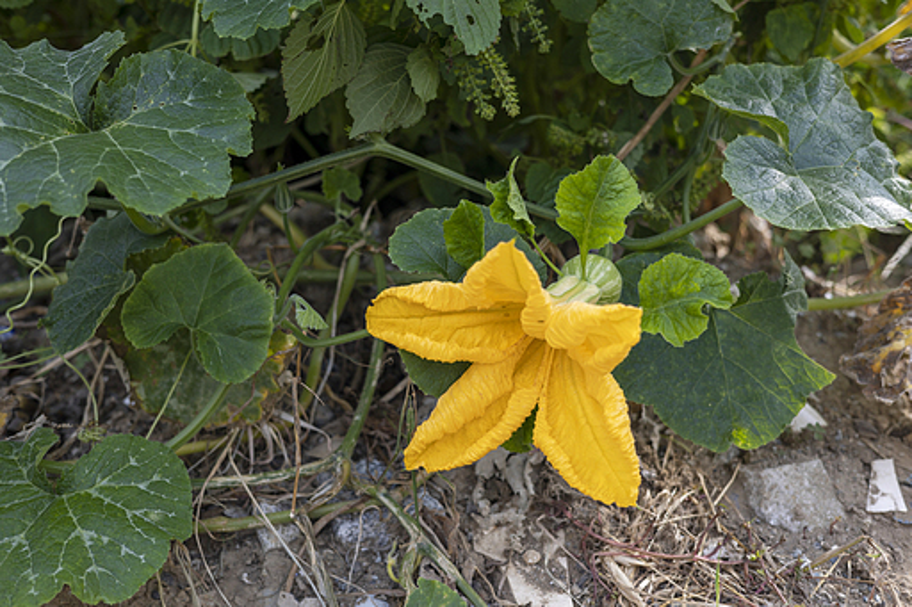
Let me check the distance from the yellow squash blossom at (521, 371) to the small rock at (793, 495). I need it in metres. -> 0.203 metres
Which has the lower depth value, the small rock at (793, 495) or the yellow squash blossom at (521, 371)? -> the yellow squash blossom
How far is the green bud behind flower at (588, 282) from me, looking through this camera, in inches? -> 18.7 inches
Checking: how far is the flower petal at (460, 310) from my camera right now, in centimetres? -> 47.3 centimetres
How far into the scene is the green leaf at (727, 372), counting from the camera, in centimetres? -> 55.2 centimetres
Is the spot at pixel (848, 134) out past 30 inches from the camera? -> no
